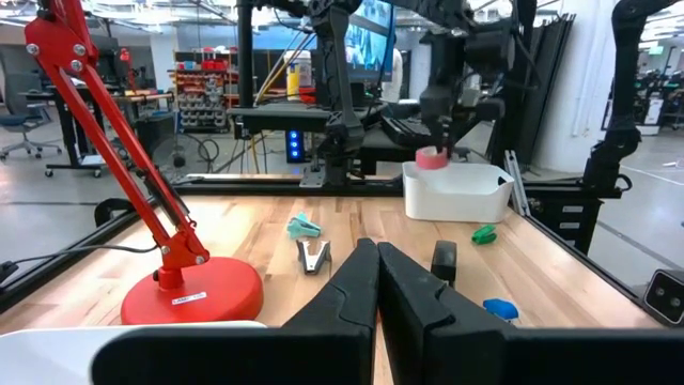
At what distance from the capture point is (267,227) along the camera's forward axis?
0.578m

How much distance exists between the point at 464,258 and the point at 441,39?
1.128 ft

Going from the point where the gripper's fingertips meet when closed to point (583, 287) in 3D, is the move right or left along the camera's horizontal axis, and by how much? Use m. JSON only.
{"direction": "right", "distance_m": 0.297}

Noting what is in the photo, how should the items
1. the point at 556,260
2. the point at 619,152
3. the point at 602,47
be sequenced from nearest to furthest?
the point at 556,260 → the point at 619,152 → the point at 602,47

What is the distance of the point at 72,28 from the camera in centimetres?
29.6

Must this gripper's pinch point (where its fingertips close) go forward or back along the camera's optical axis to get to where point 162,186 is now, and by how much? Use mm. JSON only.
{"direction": "forward", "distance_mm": 219}

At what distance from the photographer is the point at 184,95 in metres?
3.502

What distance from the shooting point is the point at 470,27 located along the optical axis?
1.766 ft

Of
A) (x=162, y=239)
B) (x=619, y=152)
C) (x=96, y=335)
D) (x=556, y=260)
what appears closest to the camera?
(x=96, y=335)

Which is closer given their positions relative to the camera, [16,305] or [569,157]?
[16,305]

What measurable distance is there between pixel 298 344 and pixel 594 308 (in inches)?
19.40

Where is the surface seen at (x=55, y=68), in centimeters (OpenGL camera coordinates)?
(-24.7, 10.8, -29.2)

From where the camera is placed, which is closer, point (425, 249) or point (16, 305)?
point (16, 305)

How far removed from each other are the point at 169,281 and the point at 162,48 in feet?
13.617

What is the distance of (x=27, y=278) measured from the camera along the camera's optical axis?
15.51 inches

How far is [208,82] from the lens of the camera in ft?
11.400

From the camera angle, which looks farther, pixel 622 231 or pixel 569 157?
pixel 569 157

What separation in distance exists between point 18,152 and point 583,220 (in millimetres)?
4938

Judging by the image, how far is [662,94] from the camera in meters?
3.677

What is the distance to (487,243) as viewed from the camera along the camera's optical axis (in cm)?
55.2

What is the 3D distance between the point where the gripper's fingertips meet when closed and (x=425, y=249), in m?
0.432

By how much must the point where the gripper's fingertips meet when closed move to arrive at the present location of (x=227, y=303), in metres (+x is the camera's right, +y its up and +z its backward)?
(-0.129, -0.089, -0.239)

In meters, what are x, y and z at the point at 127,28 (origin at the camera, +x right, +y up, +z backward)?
(-2.302, 1.772, -3.624)

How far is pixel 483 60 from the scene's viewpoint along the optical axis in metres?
0.542

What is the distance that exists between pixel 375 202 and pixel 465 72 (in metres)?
0.287

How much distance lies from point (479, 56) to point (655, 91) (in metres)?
4.540

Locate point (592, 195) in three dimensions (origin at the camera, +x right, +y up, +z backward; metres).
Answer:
(0.611, 0.002, -0.846)
